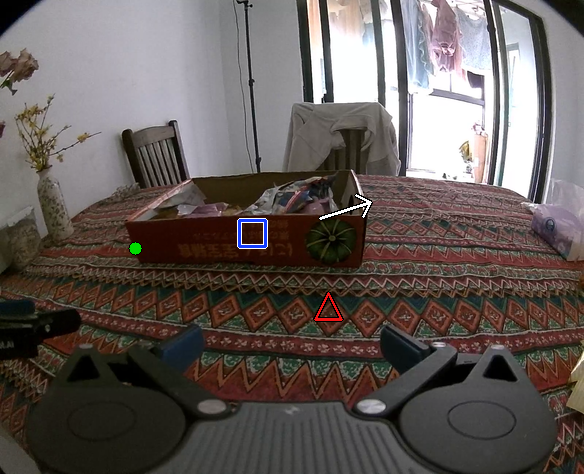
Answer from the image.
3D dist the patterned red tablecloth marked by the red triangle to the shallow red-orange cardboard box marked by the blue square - 123 mm
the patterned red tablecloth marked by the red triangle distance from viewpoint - 269 mm
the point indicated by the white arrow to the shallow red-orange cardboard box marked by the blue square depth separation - 210 mm
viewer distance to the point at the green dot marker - 355 mm
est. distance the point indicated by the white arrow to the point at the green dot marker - 438 mm
